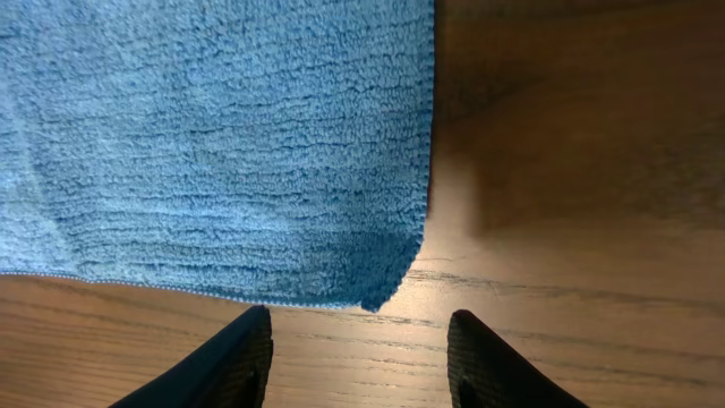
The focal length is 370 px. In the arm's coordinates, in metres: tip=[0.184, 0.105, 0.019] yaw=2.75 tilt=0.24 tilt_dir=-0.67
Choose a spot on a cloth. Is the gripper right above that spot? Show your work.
Cloth: at (215, 120)
Spot straight below the gripper: (366, 315)
Offset right in the picture ≈ -0.056 m
Offset up in the picture ≈ 0.048 m
Picture right, in the arm's axes = (cos(yaw), sin(yaw)) = (cos(2.75), sin(2.75)) = (-0.924, 0.382)
Picture up, in the arm's axes = (-sin(yaw), cos(yaw)) = (-0.382, -0.924)
Move = offset right × picture right + offset up × picture up = -0.056 × (-0.924, 0.382) + 0.048 × (-0.382, -0.924) = (0.033, -0.066) m
Target = tip + move = (0.184, 0.105) + (0.033, -0.066) = (0.217, 0.039) m
Distance to move = √(0.033² + (-0.066)²) = 0.074 m
Lined up (within 0.02 m)? 0.074 ≥ 0.02, so no
